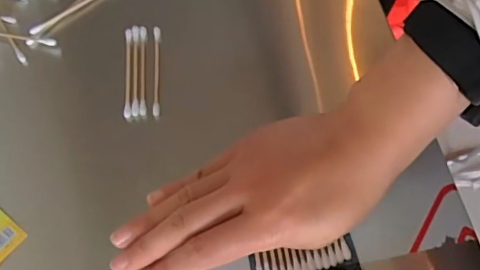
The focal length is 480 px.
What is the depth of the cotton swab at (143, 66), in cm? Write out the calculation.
Edge pixels: (143, 26), (143, 117)
Real size ~ 6.4 cm
Size in the image = 117 - 26 = 91 px
Depth = focal length * real size / size in the image = 480 * 6.4 / 91 = 33.8 cm
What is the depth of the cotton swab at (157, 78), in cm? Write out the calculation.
Edge pixels: (157, 26), (156, 118)
Real size ~ 6.4 cm
Size in the image = sqrt((157 - 156)**2 + (118 - 26)**2) = 92 px
Depth = focal length * real size / size in the image = 480 * 6.4 / 92 = 33.4 cm
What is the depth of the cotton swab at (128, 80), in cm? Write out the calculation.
Edge pixels: (128, 28), (127, 120)
Real size ~ 6.4 cm
Size in the image = sqrt((128 - 127)**2 + (120 - 28)**2) = 92 px
Depth = focal length * real size / size in the image = 480 * 6.4 / 92 = 33.4 cm
